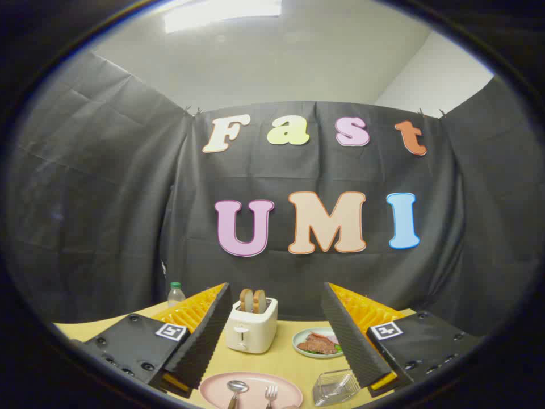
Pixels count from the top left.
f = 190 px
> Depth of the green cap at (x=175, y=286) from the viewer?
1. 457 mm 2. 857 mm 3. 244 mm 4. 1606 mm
1.
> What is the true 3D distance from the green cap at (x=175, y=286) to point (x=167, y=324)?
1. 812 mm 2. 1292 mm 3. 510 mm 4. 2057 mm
3.
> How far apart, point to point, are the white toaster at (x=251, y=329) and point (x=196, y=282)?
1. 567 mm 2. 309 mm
1.
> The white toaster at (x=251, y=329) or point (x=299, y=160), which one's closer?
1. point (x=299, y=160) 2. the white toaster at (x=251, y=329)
2.
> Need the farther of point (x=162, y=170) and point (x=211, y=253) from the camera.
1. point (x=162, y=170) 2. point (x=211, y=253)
1.
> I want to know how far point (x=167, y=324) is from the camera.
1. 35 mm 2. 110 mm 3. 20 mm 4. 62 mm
4.
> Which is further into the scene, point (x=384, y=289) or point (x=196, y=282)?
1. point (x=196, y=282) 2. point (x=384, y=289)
1.
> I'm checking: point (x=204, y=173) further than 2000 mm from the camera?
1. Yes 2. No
2.
